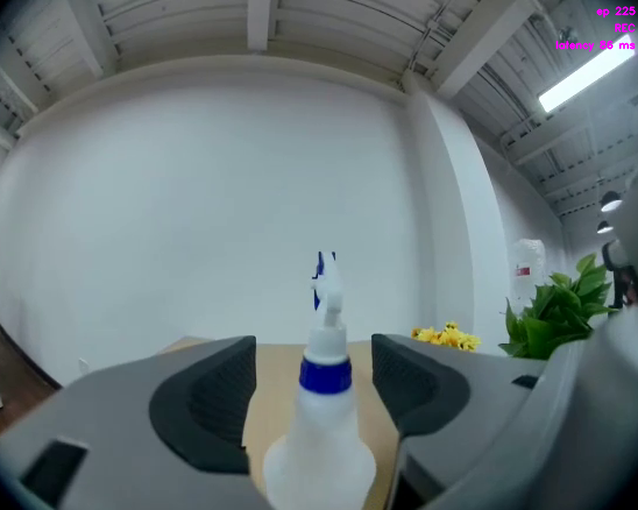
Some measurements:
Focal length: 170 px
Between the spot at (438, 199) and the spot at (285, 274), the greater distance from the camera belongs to the spot at (438, 199).
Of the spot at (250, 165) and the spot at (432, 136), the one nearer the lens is the spot at (250, 165).
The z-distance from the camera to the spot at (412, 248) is 96.6 cm.
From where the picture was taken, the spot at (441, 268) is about 93.7 cm away.
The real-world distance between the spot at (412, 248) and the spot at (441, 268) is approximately 22.6 cm.
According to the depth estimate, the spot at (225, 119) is 82.6 cm from the camera.
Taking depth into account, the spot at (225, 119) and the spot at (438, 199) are 143.8 cm apart.
